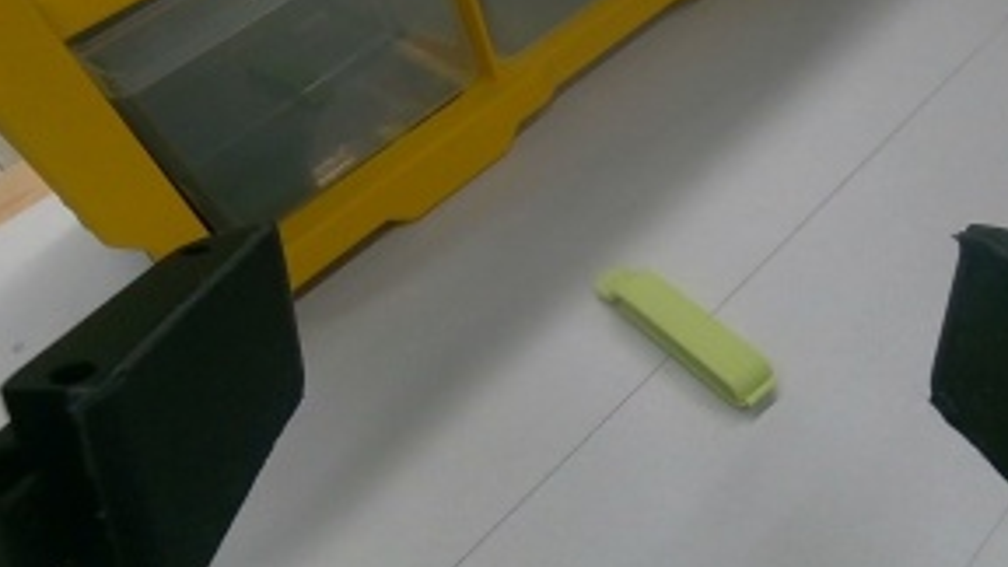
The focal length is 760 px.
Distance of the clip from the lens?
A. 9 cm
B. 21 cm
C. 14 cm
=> B.
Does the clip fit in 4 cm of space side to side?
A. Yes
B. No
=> A.
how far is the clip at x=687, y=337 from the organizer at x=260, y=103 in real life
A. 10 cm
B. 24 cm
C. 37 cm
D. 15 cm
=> D.
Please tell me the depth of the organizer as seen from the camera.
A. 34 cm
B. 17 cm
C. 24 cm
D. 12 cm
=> C.
